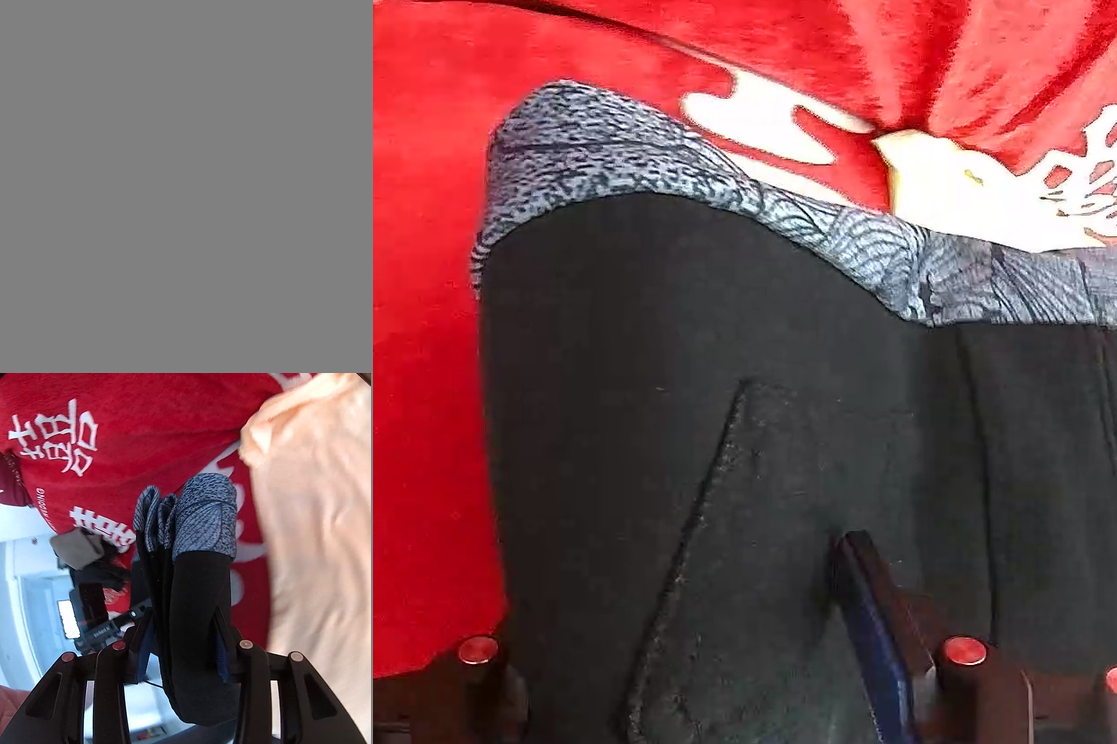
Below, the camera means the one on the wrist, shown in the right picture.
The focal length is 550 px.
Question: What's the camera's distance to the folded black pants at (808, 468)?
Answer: 12.3 cm

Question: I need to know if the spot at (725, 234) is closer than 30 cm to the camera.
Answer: yes

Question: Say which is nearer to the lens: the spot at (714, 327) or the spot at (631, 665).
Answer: the spot at (631, 665)

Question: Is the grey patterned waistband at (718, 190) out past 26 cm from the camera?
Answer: no

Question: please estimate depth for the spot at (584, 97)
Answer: 11.7 cm

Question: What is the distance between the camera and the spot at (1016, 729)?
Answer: 5.4 cm

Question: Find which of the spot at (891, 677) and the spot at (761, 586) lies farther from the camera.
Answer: the spot at (761, 586)

